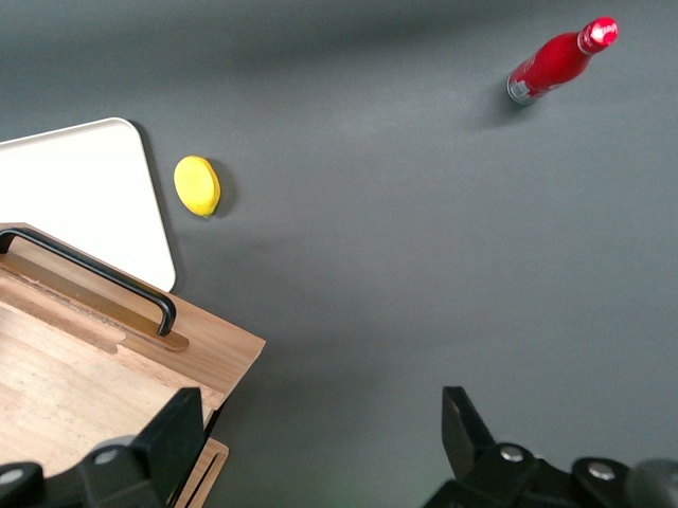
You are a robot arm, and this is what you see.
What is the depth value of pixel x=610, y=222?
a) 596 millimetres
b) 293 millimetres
a)
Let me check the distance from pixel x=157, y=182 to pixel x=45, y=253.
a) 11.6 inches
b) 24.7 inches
a)
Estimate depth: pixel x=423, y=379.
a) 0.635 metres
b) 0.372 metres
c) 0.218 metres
a)
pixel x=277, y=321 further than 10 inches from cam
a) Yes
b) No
a)
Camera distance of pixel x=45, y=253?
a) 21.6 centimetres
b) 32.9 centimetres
b)
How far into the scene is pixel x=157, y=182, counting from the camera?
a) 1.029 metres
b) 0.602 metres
b)
